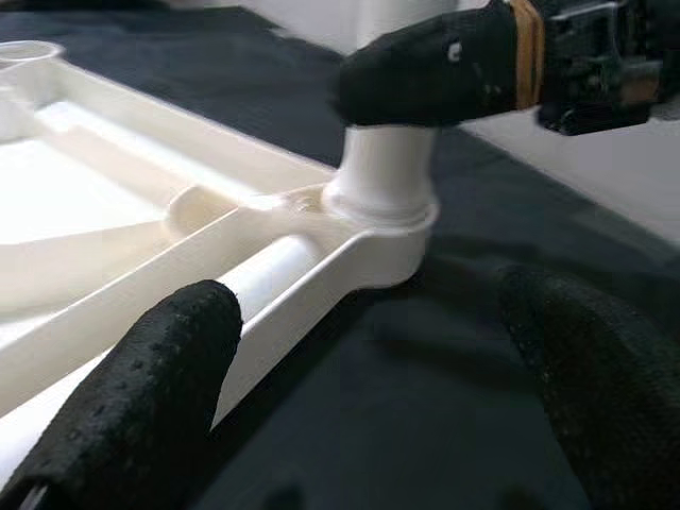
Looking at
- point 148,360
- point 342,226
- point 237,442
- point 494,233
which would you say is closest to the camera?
point 148,360

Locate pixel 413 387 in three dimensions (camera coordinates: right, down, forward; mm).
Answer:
(31, 57, 192)

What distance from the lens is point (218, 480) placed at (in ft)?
0.512

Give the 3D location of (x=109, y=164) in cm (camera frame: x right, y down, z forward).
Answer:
(-15.6, -6.4, 28.6)

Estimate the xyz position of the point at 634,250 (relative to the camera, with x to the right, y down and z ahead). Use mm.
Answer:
(204, -6, 299)

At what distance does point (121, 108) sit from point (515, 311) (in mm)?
325

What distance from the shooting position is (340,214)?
0.217m

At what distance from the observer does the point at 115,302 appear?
0.169m

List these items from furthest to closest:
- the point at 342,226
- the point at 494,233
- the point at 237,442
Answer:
the point at 494,233
the point at 342,226
the point at 237,442

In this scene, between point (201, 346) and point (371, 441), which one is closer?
point (201, 346)

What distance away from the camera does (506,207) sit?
12.64 inches

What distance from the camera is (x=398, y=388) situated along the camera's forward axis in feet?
0.626

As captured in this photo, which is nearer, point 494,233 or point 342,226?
point 342,226

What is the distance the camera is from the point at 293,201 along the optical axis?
0.734ft

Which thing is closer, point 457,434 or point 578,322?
point 578,322

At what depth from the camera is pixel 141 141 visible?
30.8 centimetres

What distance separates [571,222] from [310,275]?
0.734 ft

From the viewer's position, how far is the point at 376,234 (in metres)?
0.214

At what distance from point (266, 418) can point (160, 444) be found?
0.119m

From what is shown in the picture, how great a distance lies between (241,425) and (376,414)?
0.181 ft

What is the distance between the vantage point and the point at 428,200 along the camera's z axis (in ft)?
0.743

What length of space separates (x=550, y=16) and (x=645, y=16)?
3.2 centimetres

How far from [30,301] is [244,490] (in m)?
0.127
